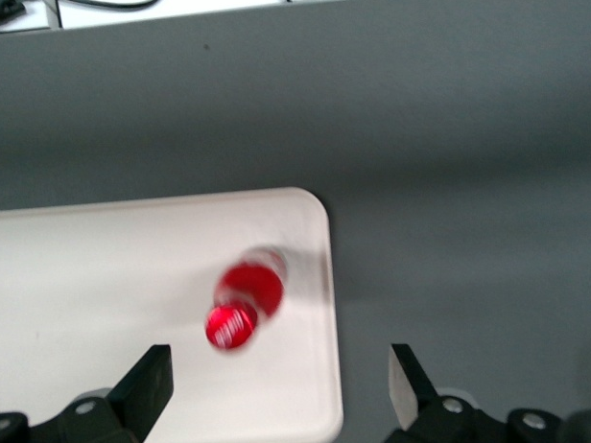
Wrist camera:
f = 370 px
- Which one is closer up, the bottle near (244,307) or the tray near (94,283)?
a) the tray b) the bottle
- b
- For this image, determine the depth of pixel (177,77).
a) 0.686 m b) 1.269 m c) 2.347 m d) 0.370 m
- d
- Give me the depth of pixel (28,413).
a) 0.380 m b) 0.756 m
- a
- I need to know which is nearer the camera, pixel (245,296) or pixel (1,167).
a) pixel (245,296) b) pixel (1,167)
- a
- Determine whether pixel (152,385) is positioned farther from the camera than pixel (126,78).
a) Yes b) No
- b
- For this image, determine the depth of pixel (135,238).
a) 0.657 m b) 0.375 m
- b
